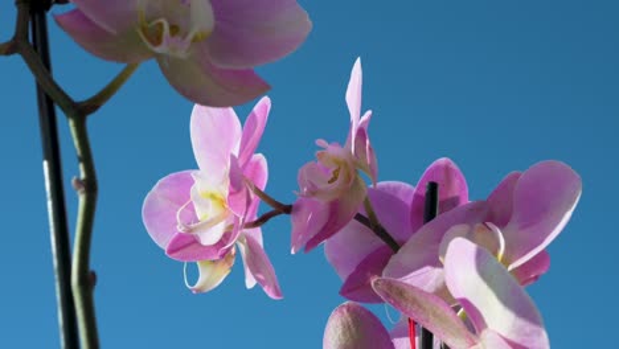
[request] How wide is the white orchid center seen at column 206, row 209 where the fingers would close on it (metres)? Tell me briefly.
[reply] About 0.019 m across.
[request] How wide is the orchid branch seen at column 107, row 90 where the fingers would close on it (metres)? Tell me briefly.
[reply] About 0.004 m across.
[request] What is the real-world size of the white orchid center seen at column 206, row 209 at its longest (metres)? Tell me briefly.
[reply] About 0.029 m, I think.
[request] How far from the camera would you say the orchid branch seen at column 107, row 90 is (metres)? Answer in a sentence.
[reply] The camera is 0.467 m from the orchid branch seen at column 107, row 90.
[request] How far does the camera sit from the orchid lip seen at column 199, row 224 (metres)? Answer in a sentence.
[reply] It's about 0.566 m away.
